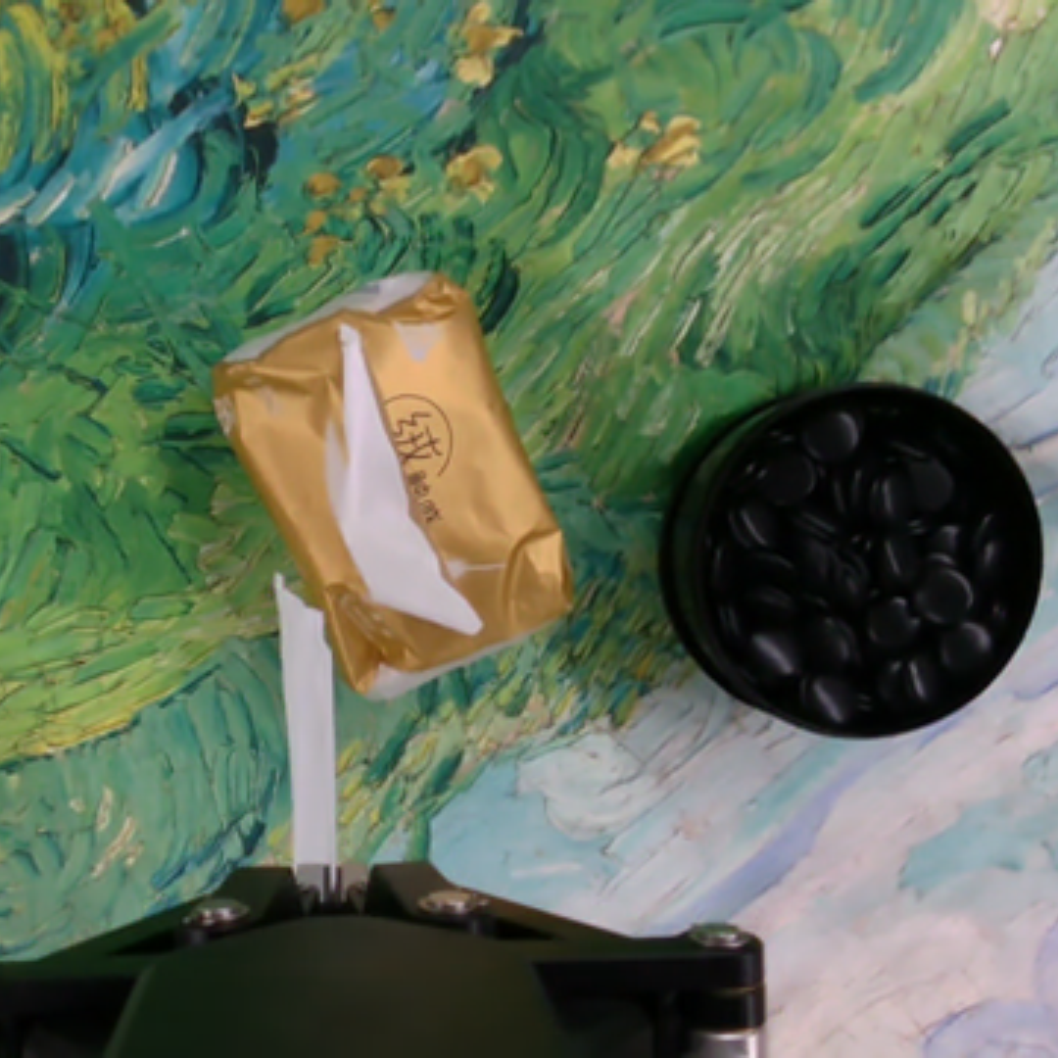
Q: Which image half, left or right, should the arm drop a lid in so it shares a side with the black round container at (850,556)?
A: Right.
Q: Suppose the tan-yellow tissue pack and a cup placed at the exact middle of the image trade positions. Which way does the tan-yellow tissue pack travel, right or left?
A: Right.
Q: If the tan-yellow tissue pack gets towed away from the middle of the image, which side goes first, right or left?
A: Left.
